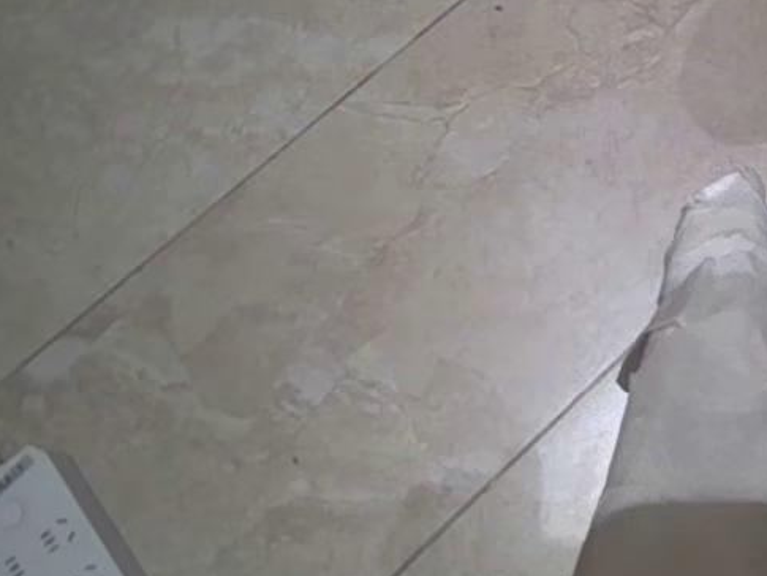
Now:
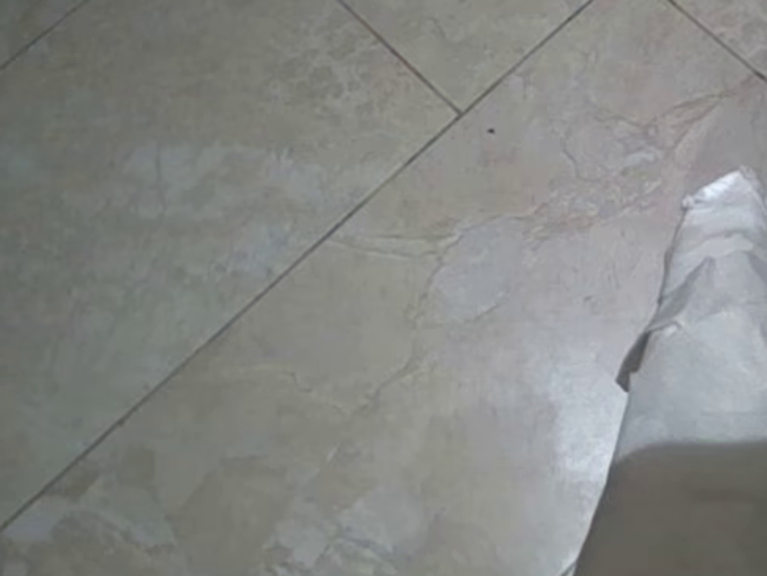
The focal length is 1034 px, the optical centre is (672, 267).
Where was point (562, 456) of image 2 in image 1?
[561, 306]
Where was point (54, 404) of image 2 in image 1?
[74, 252]
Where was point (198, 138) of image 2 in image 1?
[217, 9]
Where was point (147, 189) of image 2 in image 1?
[167, 55]
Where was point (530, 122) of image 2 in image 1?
[536, 1]
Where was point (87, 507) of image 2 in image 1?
[105, 347]
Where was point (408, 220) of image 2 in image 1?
[418, 88]
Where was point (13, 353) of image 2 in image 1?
[35, 204]
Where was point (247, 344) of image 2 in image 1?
[261, 199]
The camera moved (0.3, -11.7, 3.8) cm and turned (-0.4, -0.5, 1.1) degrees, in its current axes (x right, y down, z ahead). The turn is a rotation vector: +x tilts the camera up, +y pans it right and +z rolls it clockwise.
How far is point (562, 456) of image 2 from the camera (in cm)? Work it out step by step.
Match in image 1: (561, 306)
Lens distortion: small
Corrected for the turn = (561, 306) rotated by (0.4, 0.5, -1.1) degrees = (571, 301)
Disparity in y = 301 - 456 = -155 px
Pixels from centre = 301 - 267 = 34 px
Depth = (focal length × move down - pixels from centre × move ahead) / disparity = (1034 × (-11.7) - 34 × 3.8) / (-155) = (-12097.8 - 129.2) / (-155) = -12227 / (-155) = 78.9 cm
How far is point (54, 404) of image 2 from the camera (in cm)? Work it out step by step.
Match in image 1: (74, 252)
Lens distortion: small
Corrected for the turn = (74, 252) rotated by (0.4, 0.5, -1.1) degrees = (86, 256)
Disparity in y = 256 - 404 = -148 px
Pixels from centre = 256 - 267 = -11 px
Depth = (focal length × move down - pixels from centre × move ahead) / disparity = (1034 × (-11.7) - (-11) × 3.8) / (-148) = (-12097.8 - (-41.8)) / (-148) = -12056 / (-148) = 81.5 cm
